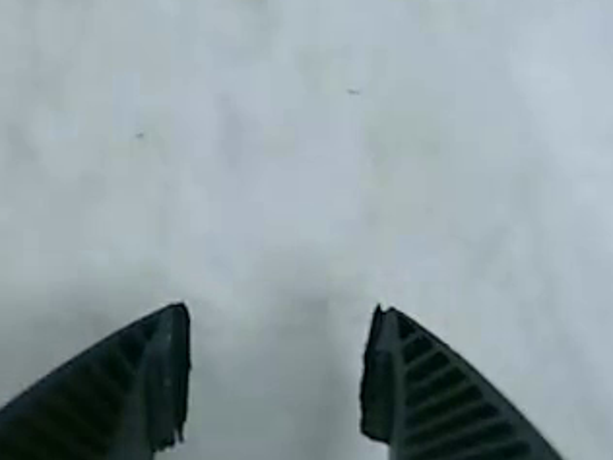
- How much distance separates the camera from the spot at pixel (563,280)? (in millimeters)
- 196 mm
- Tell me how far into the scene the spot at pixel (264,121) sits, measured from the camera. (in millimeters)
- 190 mm
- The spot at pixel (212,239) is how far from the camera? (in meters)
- 0.187 m
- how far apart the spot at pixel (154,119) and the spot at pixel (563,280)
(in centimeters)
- 9.6 cm
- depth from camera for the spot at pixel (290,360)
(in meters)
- 0.188 m
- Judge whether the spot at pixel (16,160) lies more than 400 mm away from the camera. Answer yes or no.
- No
